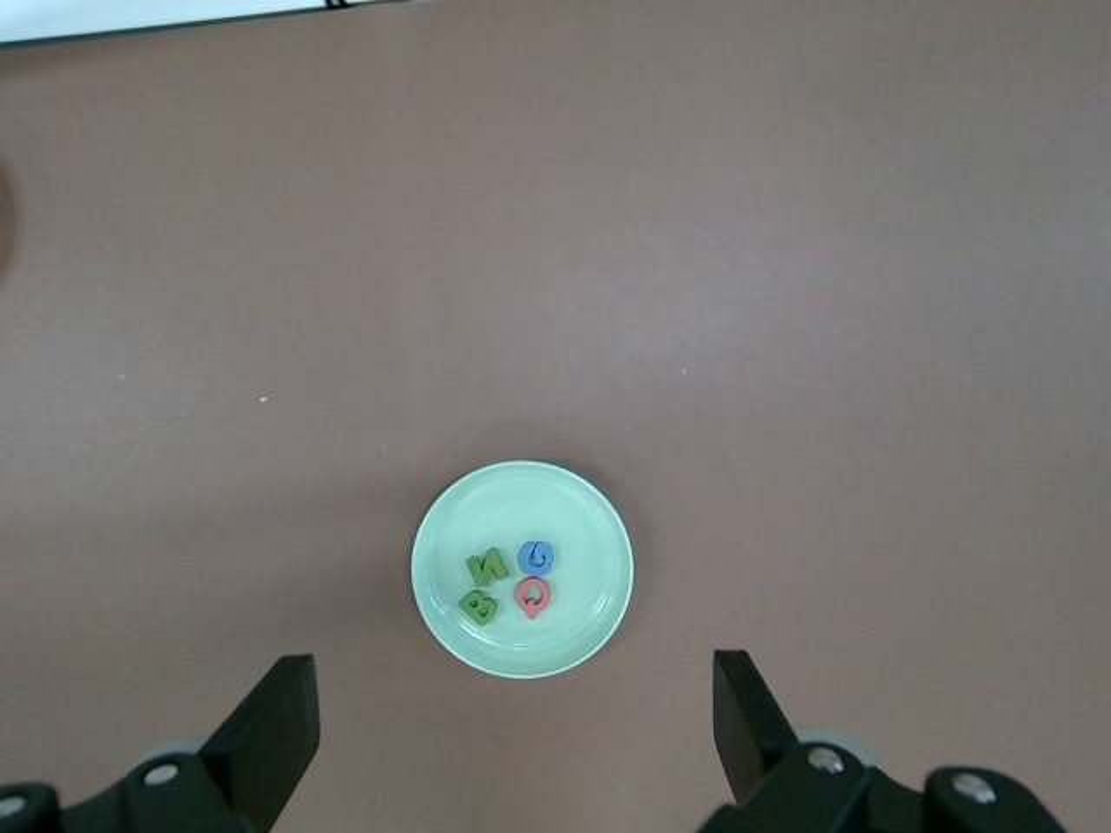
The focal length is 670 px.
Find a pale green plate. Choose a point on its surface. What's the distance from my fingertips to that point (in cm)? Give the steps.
Where the fingertips would meet: at (515, 663), depth ≈ 16.4 cm
Pale green plate: at (507, 504), depth ≈ 61.6 cm
Ahead = object depth − fingertip depth = 61.6 − 16.4 = 45.2 cm
Right of the fingertips ≈ -3.7 cm
Down from the fingertips ≈ 1.8 cm
Total distance = √(ahead² + right² + down²) = √(45.2² + (-3.7)² + 1.8²) = 45.4 cm
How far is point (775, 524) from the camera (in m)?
0.619
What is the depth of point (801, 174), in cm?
59.9
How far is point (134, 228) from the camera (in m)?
0.610
